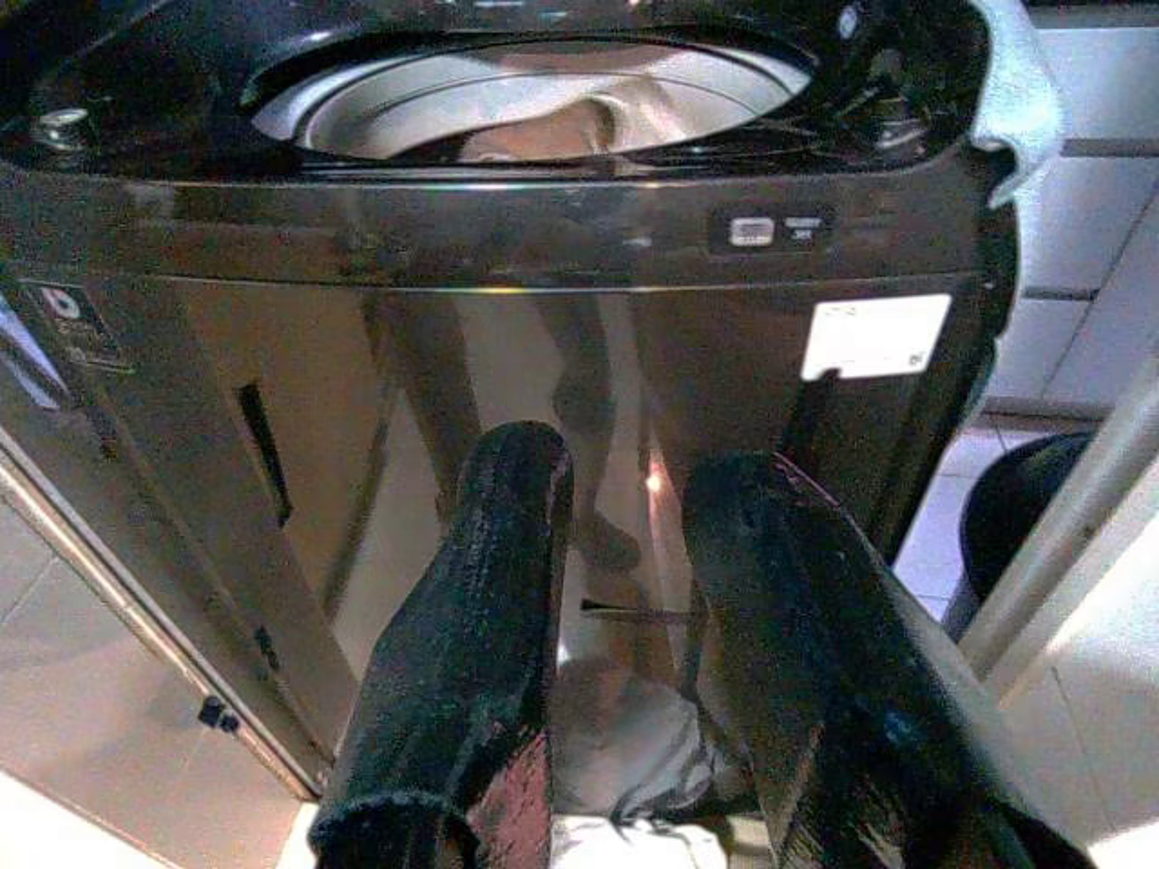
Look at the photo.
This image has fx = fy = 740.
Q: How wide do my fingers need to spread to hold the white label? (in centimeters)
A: 5.6 centimeters
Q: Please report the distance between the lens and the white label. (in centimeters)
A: 31.5 centimeters
